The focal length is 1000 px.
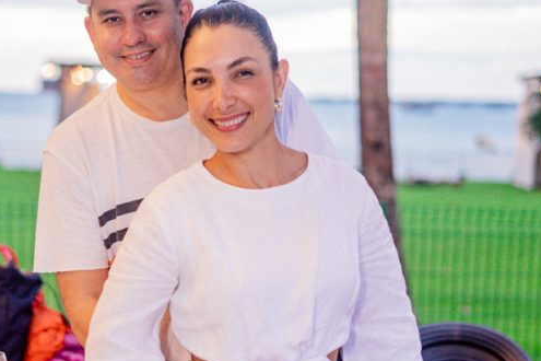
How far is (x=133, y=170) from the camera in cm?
262

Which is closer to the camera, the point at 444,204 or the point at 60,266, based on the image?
the point at 60,266

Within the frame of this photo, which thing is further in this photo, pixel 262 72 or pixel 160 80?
pixel 160 80

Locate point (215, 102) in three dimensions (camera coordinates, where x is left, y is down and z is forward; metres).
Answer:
(0.12, -0.17, 2.11)

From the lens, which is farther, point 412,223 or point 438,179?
point 438,179

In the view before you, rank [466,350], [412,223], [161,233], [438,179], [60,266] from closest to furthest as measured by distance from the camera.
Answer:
1. [161,233]
2. [60,266]
3. [466,350]
4. [412,223]
5. [438,179]

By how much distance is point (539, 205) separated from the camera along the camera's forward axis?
23285 millimetres

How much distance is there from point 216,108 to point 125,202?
59cm

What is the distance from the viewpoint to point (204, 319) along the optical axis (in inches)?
82.4

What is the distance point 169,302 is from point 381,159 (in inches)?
168

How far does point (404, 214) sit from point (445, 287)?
806cm

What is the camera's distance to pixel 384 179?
247 inches

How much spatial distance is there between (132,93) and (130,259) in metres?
0.71

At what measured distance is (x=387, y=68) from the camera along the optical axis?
6353 mm

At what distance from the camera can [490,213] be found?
8067 millimetres

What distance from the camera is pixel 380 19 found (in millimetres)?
6159

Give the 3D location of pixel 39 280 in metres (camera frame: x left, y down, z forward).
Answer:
(0.97, 0.42, 4.20)

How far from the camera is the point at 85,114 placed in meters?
2.66

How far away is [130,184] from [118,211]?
8 cm

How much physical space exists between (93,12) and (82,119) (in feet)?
0.96

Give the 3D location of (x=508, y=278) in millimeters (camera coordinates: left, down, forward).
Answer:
(-2110, 867, 8924)

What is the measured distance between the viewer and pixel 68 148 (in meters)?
2.58

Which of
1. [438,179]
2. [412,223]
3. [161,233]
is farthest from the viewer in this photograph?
[438,179]
